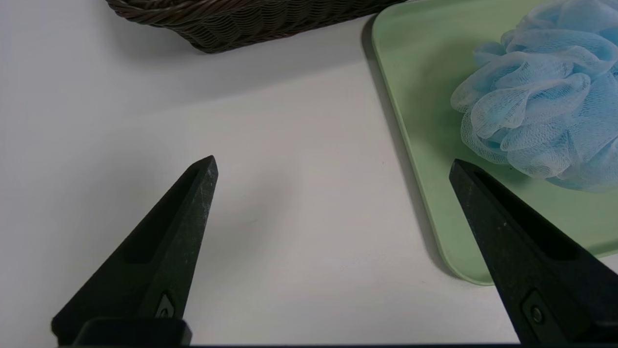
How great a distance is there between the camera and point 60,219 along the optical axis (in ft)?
0.902

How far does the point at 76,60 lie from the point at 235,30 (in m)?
0.174

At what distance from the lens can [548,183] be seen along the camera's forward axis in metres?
0.276

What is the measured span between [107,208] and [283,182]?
158 millimetres

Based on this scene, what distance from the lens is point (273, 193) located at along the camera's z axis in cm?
27.9

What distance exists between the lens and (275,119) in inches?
11.63

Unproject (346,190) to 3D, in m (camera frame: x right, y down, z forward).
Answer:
(0.033, 0.015, 0.279)

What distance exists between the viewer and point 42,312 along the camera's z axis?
0.842 ft

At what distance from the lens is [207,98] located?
0.301 metres

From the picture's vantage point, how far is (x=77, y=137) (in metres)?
0.293

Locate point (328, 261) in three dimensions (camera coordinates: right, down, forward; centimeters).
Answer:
(1.6, 7.3, 26.4)

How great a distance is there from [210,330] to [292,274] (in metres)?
0.080

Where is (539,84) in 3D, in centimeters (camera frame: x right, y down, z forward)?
(14.8, -5.8, 20.1)

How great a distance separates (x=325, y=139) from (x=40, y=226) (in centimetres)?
26.5

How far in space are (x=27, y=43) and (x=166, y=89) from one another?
0.520 ft

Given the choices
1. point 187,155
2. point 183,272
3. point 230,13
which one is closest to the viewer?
point 183,272

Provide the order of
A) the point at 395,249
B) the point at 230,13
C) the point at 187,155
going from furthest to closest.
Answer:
the point at 187,155 > the point at 395,249 > the point at 230,13

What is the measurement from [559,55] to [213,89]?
272 millimetres

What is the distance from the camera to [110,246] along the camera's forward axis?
0.882ft

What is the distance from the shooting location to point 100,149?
11.42 inches

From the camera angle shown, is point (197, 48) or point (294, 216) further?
point (197, 48)

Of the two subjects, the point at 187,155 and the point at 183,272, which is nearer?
the point at 183,272

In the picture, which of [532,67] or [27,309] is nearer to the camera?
[532,67]
